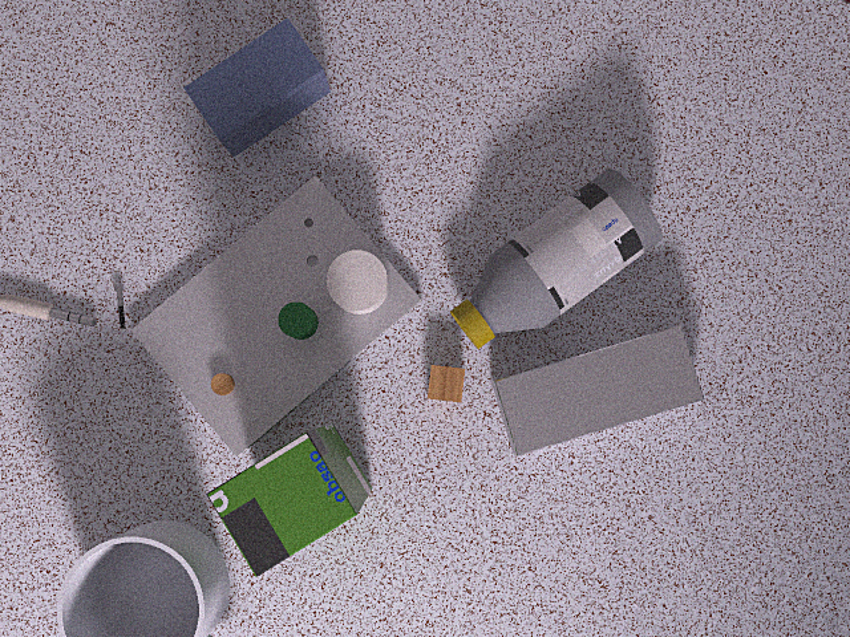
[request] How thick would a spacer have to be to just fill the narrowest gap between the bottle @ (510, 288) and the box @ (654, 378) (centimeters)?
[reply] 2.2 cm
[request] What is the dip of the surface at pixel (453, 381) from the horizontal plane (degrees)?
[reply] 0 deg
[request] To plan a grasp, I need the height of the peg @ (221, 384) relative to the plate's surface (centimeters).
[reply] 0.9 cm
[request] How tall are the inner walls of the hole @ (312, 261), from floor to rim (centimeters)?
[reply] 0.5 cm
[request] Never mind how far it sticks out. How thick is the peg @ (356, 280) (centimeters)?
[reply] 3.8 cm
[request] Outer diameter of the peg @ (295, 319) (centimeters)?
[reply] 2.2 cm
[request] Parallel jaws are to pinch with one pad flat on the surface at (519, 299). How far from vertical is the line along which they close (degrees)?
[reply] 31 deg
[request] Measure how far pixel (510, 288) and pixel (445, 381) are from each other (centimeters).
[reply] 7.5 cm
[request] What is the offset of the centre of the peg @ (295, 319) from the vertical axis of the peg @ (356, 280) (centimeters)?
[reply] 4.5 cm
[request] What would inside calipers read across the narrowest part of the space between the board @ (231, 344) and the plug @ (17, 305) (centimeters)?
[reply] 2.4 cm
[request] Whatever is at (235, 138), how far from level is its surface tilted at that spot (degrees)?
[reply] 90 deg
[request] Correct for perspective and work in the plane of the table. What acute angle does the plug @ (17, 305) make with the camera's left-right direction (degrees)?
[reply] 13 deg
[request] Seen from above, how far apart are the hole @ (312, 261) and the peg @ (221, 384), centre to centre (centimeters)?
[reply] 9.7 cm
